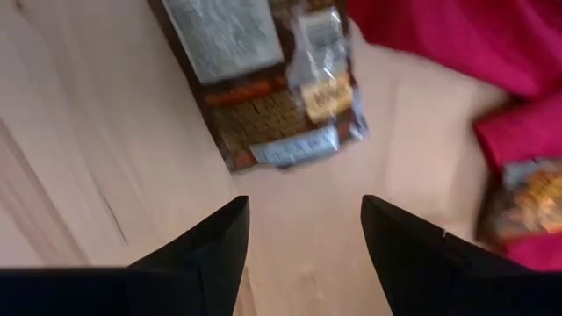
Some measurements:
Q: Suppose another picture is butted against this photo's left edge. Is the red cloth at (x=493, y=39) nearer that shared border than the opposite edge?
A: no
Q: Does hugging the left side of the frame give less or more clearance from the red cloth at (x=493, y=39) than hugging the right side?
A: more
